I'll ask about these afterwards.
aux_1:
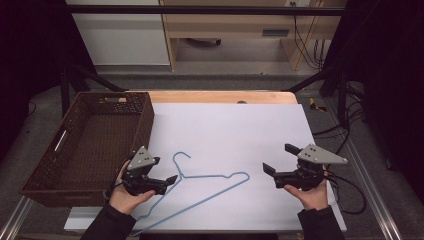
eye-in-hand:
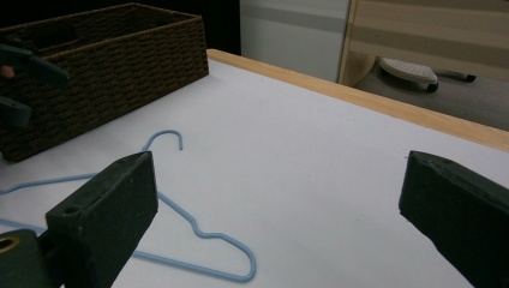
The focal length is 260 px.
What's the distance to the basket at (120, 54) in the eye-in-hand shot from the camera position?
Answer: Roughly 16.3in
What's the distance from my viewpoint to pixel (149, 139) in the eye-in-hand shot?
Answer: Roughly 15.6in
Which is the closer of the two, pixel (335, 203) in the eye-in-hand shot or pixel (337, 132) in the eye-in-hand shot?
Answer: Pixel (335, 203) in the eye-in-hand shot
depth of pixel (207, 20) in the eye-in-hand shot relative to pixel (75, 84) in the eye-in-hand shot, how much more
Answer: Roughly 37.5in
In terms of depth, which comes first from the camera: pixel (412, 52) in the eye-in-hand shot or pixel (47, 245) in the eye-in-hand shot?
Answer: Pixel (47, 245) in the eye-in-hand shot
